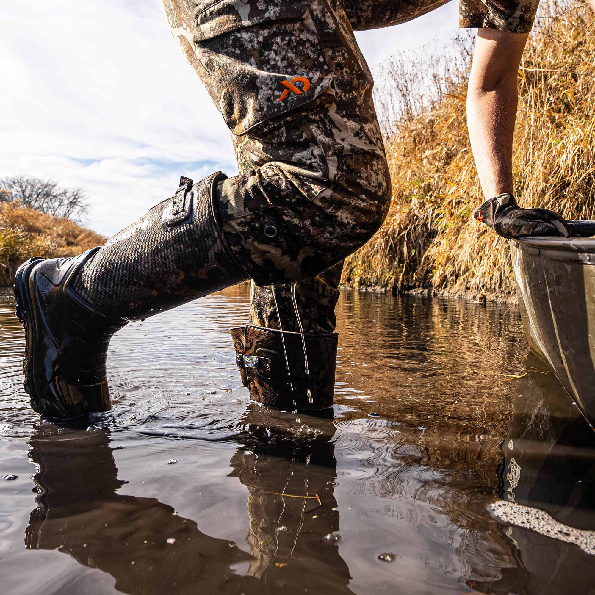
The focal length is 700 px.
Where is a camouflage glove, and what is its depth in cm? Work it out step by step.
Position in the image: (519, 219)
Edge pixels: (476, 210), (568, 229)
Size in the image = sqrt((568 - 476)^2 + (229 - 210)^2) = 94 px
True size: about 15.1 cm
Distance from the camera = focal length * true size / size in the image = 700 * 15.1 / 94 = 112.4 cm
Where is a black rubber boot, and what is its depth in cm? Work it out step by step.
Position in the image: (114, 297)
Edge pixels: (23, 384), (223, 177)
Size in the image = sqrt((223 - 23)^2 + (384 - 177)^2) = 288 px
True size: about 44.5 cm
Distance from the camera = focal length * true size / size in the image = 700 * 44.5 / 288 = 108.2 cm
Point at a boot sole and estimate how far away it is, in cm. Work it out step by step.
Position in the image: (29, 333)
Edge pixels: (21, 264), (41, 416)
Size in the image = sqrt((41 - 21)^2 + (416 - 264)^2) = 153 px
True size: about 24.9 cm
Distance from the camera = focal length * true size / size in the image = 700 * 24.9 / 153 = 113.9 cm
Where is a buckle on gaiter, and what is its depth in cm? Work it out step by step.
Position in the image: (179, 205)
Edge pixels: (167, 231), (191, 179)
Size in the image = sqrt((191 - 167)^2 + (231 - 179)^2) = 57 px
True size: about 8.3 cm
Distance from the camera = focal length * true size / size in the image = 700 * 8.3 / 57 = 101.9 cm
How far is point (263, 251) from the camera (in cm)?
100.5
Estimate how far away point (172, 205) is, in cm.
102.8
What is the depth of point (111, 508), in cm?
86.1
